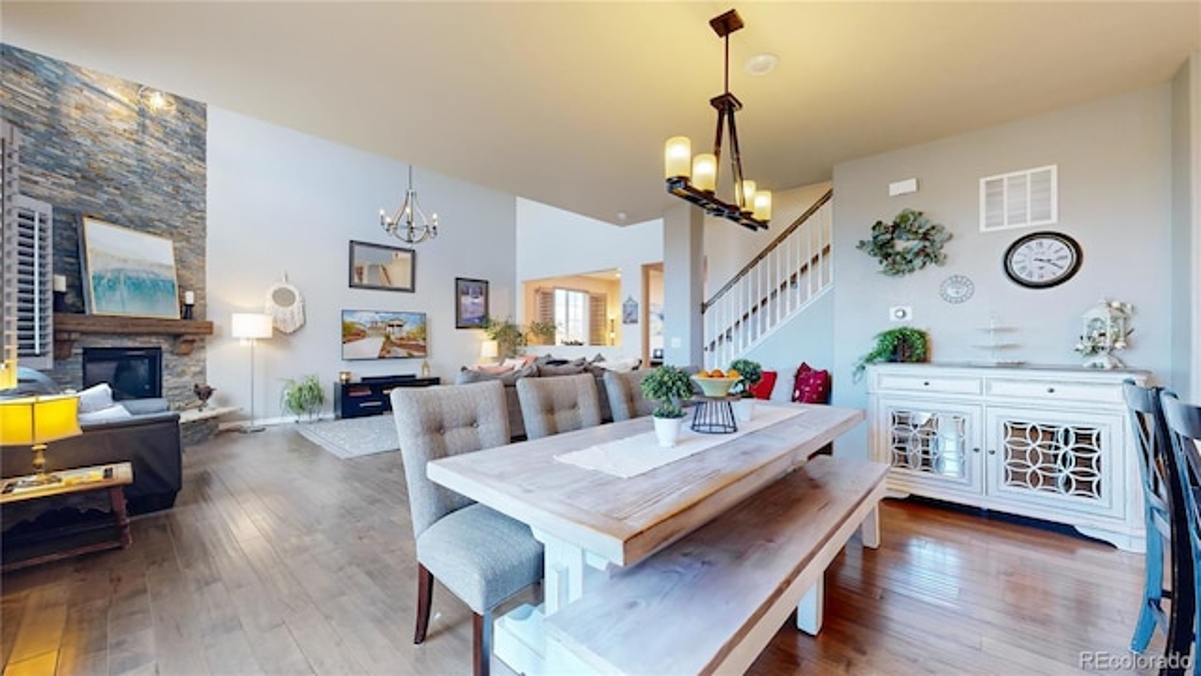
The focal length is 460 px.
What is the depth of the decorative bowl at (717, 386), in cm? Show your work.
Endpoints: (692, 378), (737, 382)
Real size ≈ 19.0 cm
Size in pixels = √((737 − 692)² + (382 − 378)²) = 45 px
Depth = focal length × real size / size in pixels = 460 × 19.0 / 45 = 194.2 cm
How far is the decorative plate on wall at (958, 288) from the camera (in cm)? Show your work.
Endpoints: (939, 288), (974, 288)
Real size ≈ 25.4 cm
Size in pixels = 974 − 939 = 35 px
Depth = focal length × real size / size in pixels = 460 × 25.4 / 35 = 333.8 cm
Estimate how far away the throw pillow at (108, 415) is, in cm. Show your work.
Endpoints: (79, 418), (130, 411)
Real size ≈ 34.4 cm
Size in pixels = √((130 − 79)² + (418 − 411)²) = 51 px
Depth = focal length × real size / size in pixels = 460 × 34.4 / 51 = 310.3 cm
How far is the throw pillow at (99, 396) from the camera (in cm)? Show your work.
Endpoints: (79, 402), (112, 393)
Real size ≈ 25.9 cm
Size in pixels = √((112 − 79)² + (402 − 393)²) = 34 px
Depth = focal length × real size / size in pixels = 460 × 25.9 / 34 = 350.4 cm
